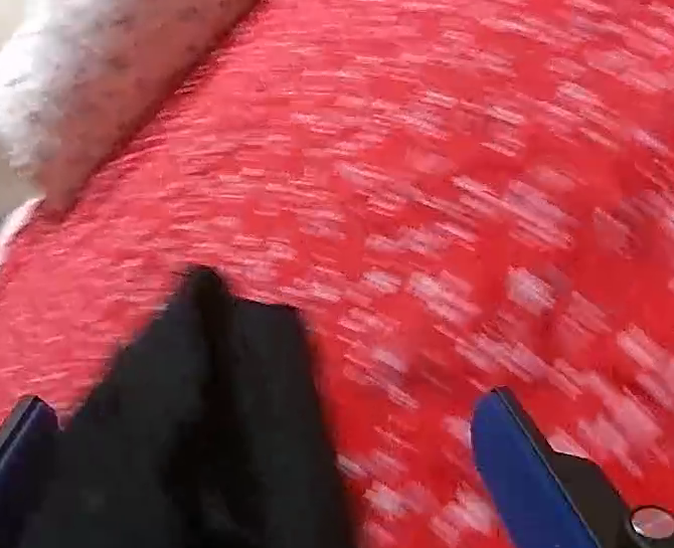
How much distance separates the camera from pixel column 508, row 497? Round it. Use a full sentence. The picture puts pixel column 508, row 497 at a depth of 10 centimeters.
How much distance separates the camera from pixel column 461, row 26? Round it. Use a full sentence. The picture puts pixel column 461, row 26 at a depth of 37 centimeters.
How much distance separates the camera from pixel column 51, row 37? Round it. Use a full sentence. The picture puts pixel column 51, row 37 at a depth of 97 centimeters.
